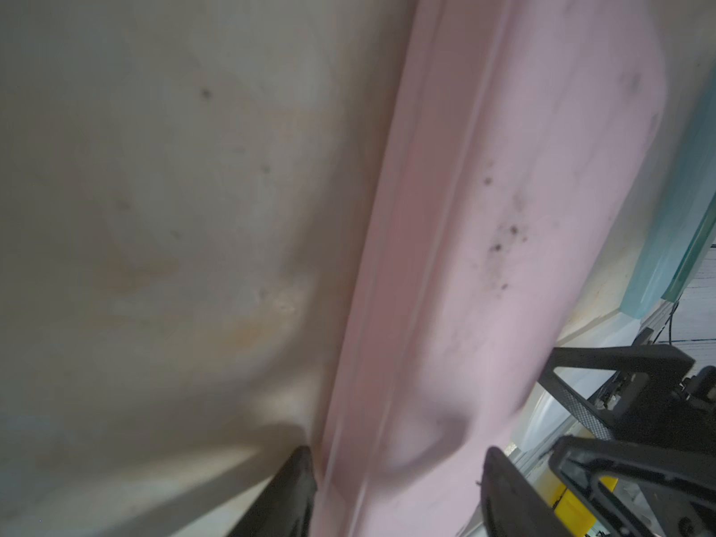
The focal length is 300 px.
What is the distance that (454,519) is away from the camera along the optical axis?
0.380 feet

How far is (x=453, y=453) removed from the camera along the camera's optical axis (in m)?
0.09

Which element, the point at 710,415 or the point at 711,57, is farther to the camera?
the point at 711,57

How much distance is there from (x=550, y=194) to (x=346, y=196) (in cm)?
4.4

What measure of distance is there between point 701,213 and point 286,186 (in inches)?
13.76

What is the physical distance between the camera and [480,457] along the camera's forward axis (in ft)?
0.33

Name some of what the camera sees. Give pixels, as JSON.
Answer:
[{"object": "case", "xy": [484, 233]}]

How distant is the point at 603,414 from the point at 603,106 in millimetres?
168

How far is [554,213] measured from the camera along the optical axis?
0.07 metres

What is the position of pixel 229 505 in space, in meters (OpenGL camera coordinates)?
(-0.035, -0.062, -0.085)

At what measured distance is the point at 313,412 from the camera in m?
0.09

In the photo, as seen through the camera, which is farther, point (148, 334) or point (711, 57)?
point (711, 57)

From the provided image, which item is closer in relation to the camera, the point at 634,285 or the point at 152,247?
the point at 152,247

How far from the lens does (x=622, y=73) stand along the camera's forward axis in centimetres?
5.8

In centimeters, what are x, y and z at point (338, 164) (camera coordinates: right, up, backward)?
(-0.4, 2.0, -6.3)

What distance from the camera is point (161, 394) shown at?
63 millimetres

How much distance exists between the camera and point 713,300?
52.7 cm
